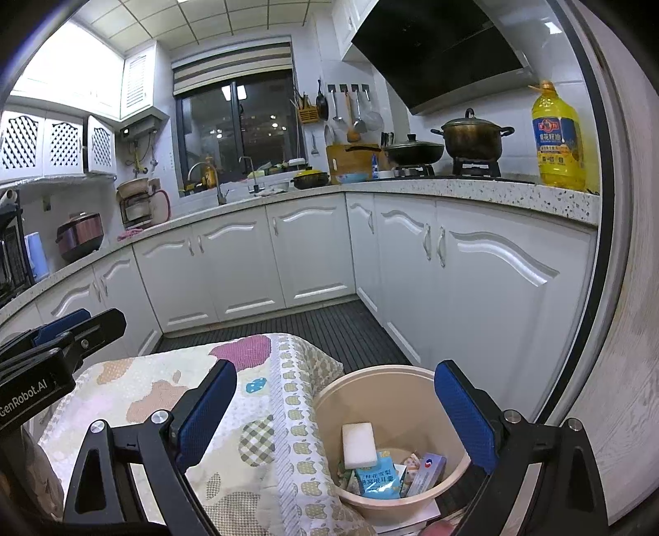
Q: Where in the image do you see a white sponge, and how far from the camera (in feet)?
A: (359, 445), 1.3 feet
Q: distance camera pixel (161, 206)
(Unit: feet)
A: The camera is 5.4 feet from pixel (161, 206).
Q: Do you see a beige bin anywhere?
A: yes
